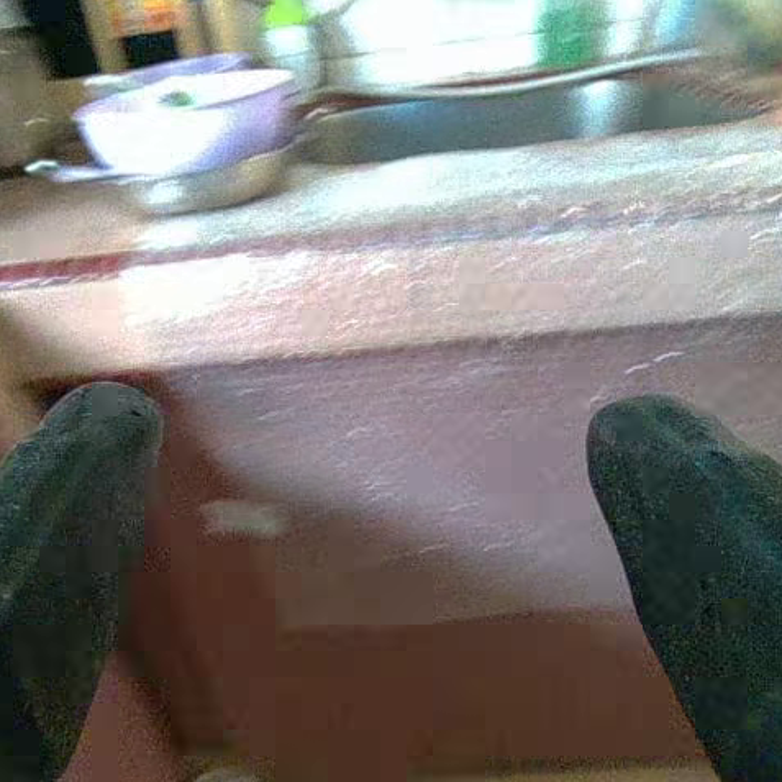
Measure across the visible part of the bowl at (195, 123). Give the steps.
Actual size: about 13.7 cm
Edges: (85, 137), (291, 111)
Apparent size = sqrt((291 - 85)^2 + (137 - 111)^2) = 208 px
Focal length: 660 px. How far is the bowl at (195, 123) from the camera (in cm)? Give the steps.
Distance from the camera = focal length * actual size / apparent size = 660 * 13.7 / 208 = 43.5 cm
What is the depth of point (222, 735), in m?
0.744
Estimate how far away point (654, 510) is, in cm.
8.1
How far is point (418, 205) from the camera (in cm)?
38.8
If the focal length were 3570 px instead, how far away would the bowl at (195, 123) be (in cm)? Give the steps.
Distance from the camera = focal length * actual size / apparent size = 3570 * 13.7 / 208 = 235.1 cm
